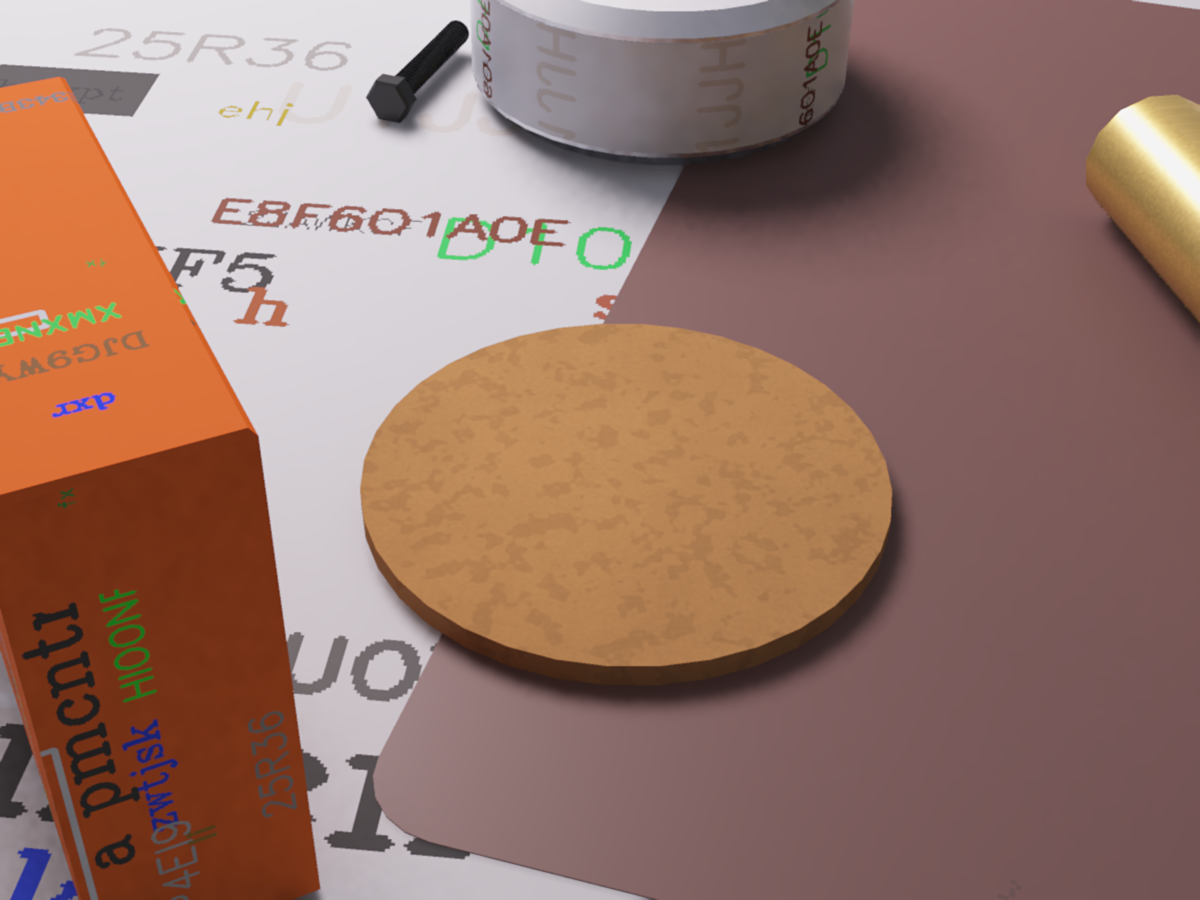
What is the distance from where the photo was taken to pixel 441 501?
11.01 inches

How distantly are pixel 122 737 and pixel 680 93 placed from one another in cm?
20.6

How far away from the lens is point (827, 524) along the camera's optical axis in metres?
0.28

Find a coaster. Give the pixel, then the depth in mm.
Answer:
[625, 504], 280 mm

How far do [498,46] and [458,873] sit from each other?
200 millimetres

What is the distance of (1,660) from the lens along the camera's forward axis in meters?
0.26

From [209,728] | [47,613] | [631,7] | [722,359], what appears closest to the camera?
[47,613]

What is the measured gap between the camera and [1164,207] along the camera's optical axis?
32.5 cm

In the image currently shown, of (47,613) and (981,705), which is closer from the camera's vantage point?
(47,613)

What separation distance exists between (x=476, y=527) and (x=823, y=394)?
0.224 ft

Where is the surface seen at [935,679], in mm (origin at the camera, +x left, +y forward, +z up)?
(-49, 257, -34)

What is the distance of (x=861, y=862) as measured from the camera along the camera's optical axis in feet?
0.76

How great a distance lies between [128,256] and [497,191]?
167 mm

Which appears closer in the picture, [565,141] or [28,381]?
[28,381]

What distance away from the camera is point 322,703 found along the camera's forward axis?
0.25 meters

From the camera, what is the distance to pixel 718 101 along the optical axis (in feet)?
1.18

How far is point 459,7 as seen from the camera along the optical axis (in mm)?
431

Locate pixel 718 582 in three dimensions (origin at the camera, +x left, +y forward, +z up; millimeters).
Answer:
(-18, 266, -20)
